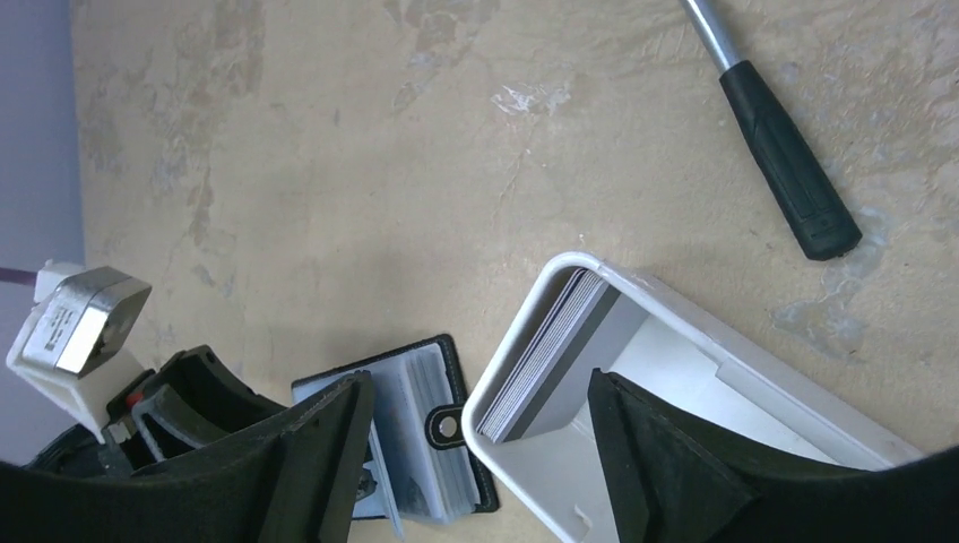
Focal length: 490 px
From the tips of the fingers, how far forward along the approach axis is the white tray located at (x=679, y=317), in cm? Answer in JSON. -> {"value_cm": 2.3}
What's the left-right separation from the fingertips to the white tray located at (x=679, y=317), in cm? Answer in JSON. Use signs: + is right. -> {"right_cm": 6.4}
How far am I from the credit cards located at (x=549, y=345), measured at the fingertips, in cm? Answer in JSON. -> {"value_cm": 5.2}
